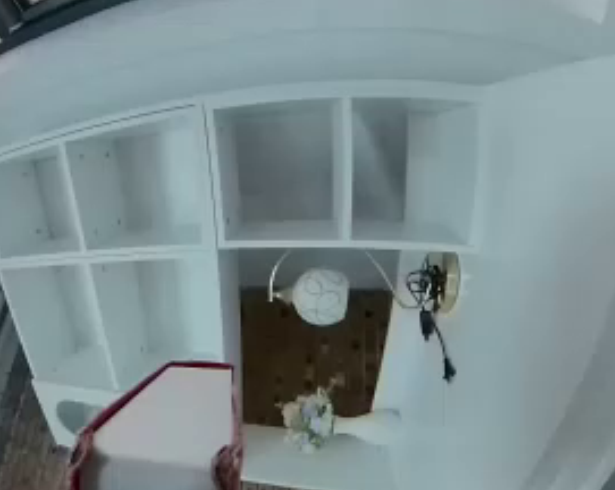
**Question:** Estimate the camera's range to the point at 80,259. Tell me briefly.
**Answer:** Approximately 70.4 cm.

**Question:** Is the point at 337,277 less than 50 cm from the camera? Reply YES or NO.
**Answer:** NO.

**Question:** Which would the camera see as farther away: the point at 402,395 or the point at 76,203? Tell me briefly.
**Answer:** the point at 402,395

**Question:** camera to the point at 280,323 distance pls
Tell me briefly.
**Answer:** 147.6 cm, roughly.

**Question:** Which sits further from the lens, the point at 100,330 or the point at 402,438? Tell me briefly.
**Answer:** The more distant is the point at 402,438.

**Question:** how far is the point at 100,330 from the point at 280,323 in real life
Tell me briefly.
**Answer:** They're about 84.6 cm apart.

